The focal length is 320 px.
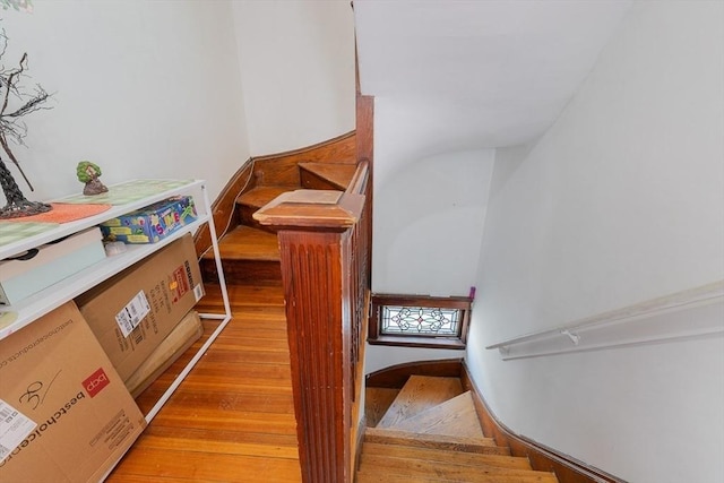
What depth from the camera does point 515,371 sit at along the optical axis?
6.66ft

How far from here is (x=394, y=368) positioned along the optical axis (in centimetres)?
367

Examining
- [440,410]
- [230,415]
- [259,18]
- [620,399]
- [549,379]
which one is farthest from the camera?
[440,410]

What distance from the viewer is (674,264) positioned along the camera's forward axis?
91 centimetres

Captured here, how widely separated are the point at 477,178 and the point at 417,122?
117 centimetres

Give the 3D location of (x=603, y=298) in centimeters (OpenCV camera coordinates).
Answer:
(93, 22, 123)

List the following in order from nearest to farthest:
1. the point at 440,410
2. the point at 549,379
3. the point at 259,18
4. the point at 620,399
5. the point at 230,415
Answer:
the point at 620,399 < the point at 230,415 < the point at 549,379 < the point at 259,18 < the point at 440,410

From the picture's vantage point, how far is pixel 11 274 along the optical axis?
2.86 feet

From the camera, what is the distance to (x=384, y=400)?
3.61 m

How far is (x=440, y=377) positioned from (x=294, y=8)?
3.67 metres

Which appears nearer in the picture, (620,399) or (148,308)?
(620,399)

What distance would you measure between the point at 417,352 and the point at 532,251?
207cm

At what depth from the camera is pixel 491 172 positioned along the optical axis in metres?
2.66

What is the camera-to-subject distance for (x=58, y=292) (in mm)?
947

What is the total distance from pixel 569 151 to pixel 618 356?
925 millimetres

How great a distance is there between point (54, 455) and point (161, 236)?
2.46ft

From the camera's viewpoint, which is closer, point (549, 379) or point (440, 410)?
point (549, 379)

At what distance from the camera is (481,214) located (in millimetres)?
2842

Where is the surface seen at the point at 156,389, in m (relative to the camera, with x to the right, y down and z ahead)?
(-0.91, 0.66, 1.42)

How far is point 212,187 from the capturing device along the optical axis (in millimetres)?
2223

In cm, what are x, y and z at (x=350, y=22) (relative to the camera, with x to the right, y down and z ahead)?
(-9, -159, 232)

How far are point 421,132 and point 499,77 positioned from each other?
528 mm

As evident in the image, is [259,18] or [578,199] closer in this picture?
[578,199]
